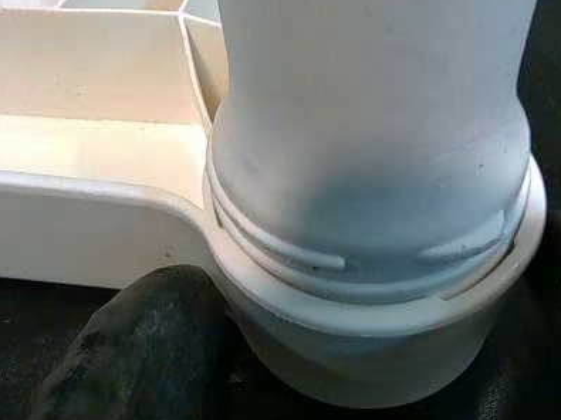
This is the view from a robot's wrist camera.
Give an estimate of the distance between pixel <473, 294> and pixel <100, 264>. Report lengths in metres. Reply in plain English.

The distance separating pixel <473, 294> and pixel <100, 264> is roughly 0.064 meters.

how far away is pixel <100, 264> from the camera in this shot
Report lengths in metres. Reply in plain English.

Seen from the camera, pixel <100, 264> lies at a depth of 0.104 meters.

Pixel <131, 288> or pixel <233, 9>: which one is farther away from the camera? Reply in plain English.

Between pixel <131, 288> and pixel <233, 9>, the greater distance from the camera belongs to pixel <131, 288>.

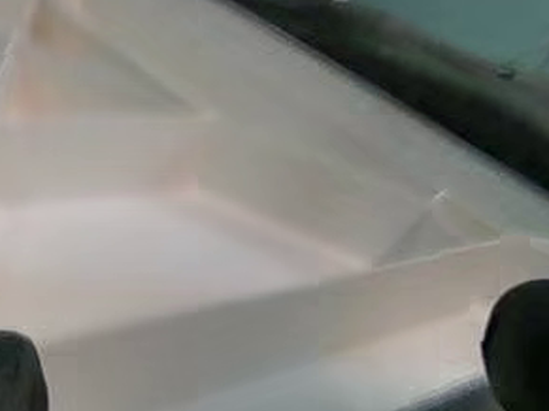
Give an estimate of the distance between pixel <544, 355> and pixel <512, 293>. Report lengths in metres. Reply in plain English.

The distance separating pixel <544, 355> and pixel <512, 293> is roughly 0.013 meters.

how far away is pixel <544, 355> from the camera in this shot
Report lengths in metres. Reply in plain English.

Seen from the camera, pixel <544, 355> lies at a depth of 0.093 meters.

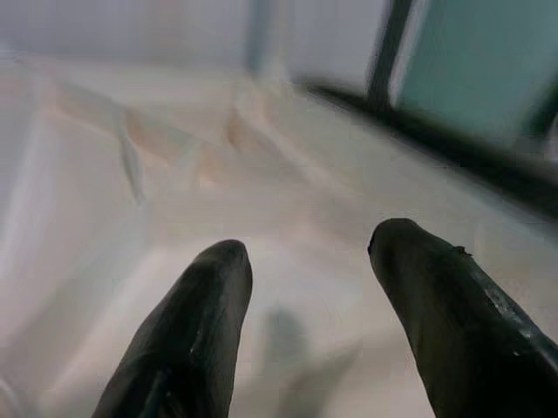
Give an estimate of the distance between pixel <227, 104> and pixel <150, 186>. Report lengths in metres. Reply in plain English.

The distance separating pixel <227, 104> and pixel <150, 186> is roughly 0.190 meters.

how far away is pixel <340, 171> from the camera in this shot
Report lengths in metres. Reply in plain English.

Seen from the camera, pixel <340, 171> lies at a depth of 0.291 meters.

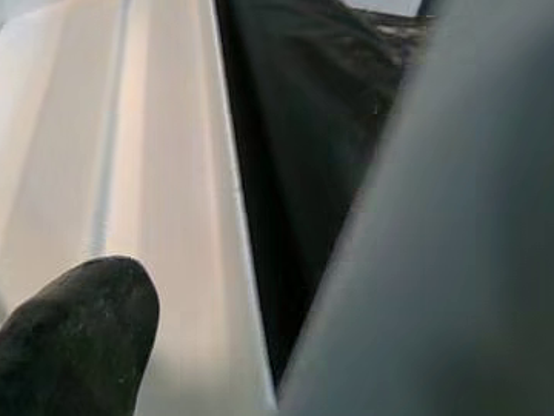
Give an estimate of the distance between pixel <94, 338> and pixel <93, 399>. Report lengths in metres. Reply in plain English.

The distance separating pixel <94, 338> and pixel <93, 399> is roughly 0.008 meters.

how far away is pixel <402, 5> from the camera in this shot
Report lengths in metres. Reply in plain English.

Seen from the camera, pixel <402, 5> lies at a depth of 0.534 meters.

